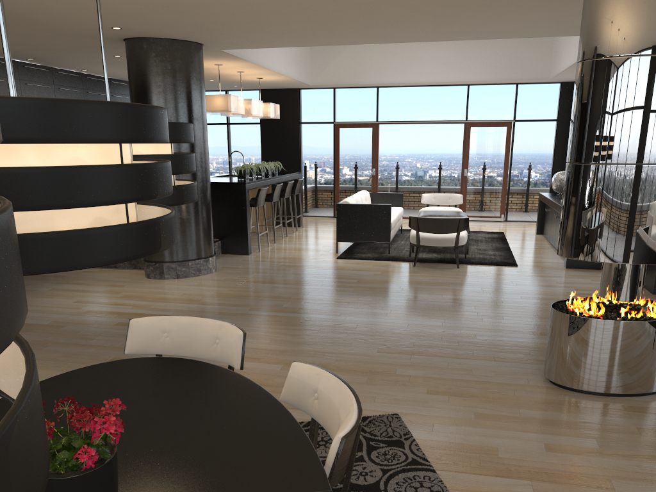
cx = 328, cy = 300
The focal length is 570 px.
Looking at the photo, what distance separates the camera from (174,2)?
470 cm

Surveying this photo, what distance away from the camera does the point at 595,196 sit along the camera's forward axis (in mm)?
3427

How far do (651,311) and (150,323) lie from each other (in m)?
3.08

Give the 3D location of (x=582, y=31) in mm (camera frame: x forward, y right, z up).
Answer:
(3356, 1511, 1597)

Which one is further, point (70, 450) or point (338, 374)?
point (338, 374)

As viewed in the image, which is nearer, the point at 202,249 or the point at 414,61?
the point at 202,249

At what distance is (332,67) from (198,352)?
9.92 meters

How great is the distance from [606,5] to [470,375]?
7.97ft

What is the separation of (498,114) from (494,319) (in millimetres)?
7503

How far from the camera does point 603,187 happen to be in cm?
339

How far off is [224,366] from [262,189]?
480cm

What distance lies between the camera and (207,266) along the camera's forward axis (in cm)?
719

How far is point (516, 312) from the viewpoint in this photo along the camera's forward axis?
5544 mm

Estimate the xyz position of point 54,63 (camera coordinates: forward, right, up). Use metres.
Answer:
(8.24, -3.98, 3.45)

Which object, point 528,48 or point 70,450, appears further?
point 528,48

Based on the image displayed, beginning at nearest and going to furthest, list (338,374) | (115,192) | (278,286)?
(115,192), (338,374), (278,286)

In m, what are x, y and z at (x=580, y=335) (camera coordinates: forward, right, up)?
(3.66, 1.63, -0.23)

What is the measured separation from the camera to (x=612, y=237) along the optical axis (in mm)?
3435

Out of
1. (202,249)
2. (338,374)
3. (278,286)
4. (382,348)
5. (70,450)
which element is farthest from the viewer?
(202,249)

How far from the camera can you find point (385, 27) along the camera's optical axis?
5748 mm

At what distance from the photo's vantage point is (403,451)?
3032 mm

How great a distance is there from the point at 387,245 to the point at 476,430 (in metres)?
6.10

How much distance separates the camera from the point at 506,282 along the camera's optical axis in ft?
22.2
